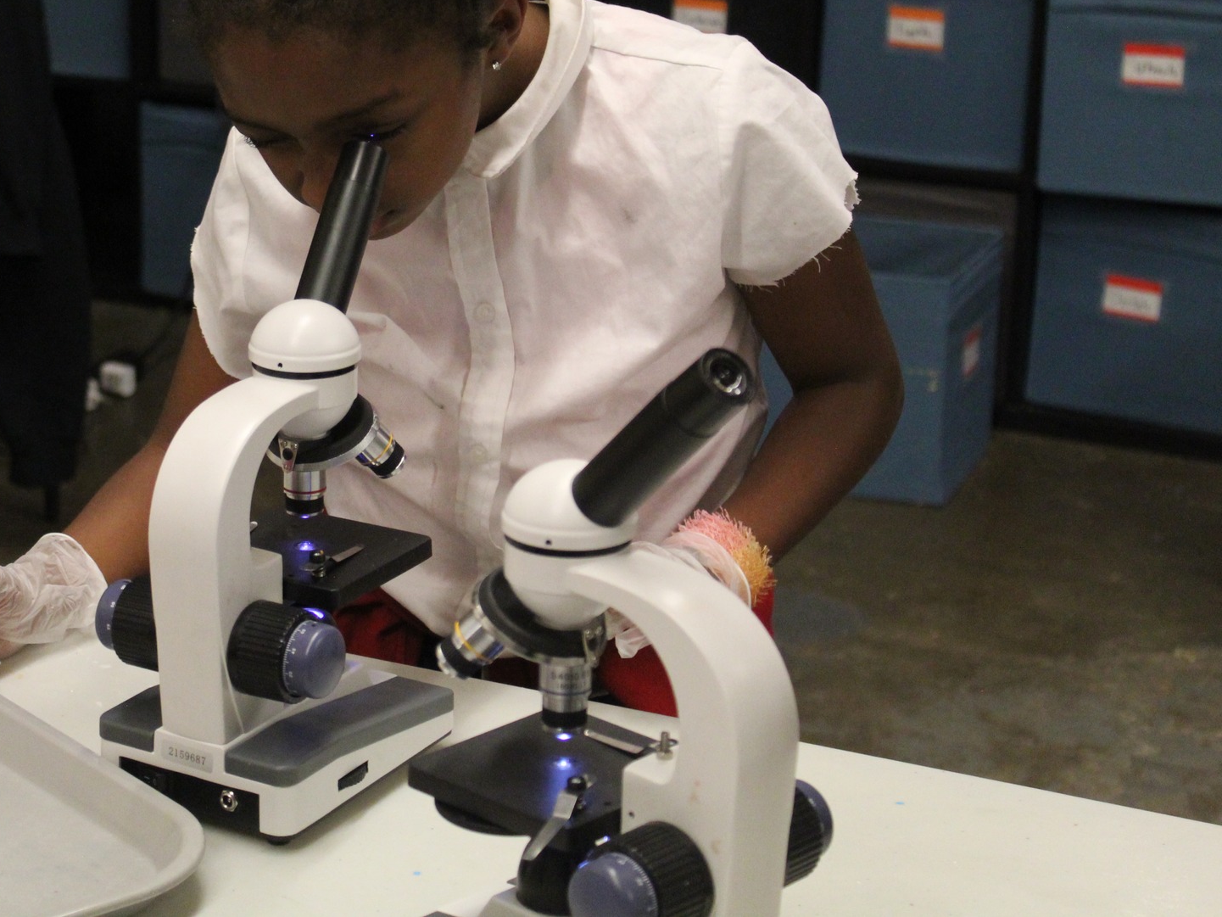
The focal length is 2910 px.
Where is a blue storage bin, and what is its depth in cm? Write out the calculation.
Pixel: (929, 349)
Opposite edges: (922, 502), (936, 225)
Span in the image = sqrt((936 - 922)^2 + (502 - 225)^2) = 277 px
Real span: about 29.3 cm
Distance = focal length * real span / span in the image = 2910 * 29.3 / 277 = 307.8 cm
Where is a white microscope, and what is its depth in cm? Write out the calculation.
Pixel: (272, 578)
Opposite edges: (236, 829), (350, 147)
Span in the image = sqrt((350 - 236)^2 + (829 - 147)^2) = 691 px
Real span: about 36.1 cm
Distance = focal length * real span / span in the image = 2910 * 36.1 / 691 = 152.0 cm
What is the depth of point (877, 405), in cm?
176.6
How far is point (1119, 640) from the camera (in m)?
2.742
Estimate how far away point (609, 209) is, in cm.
175.2
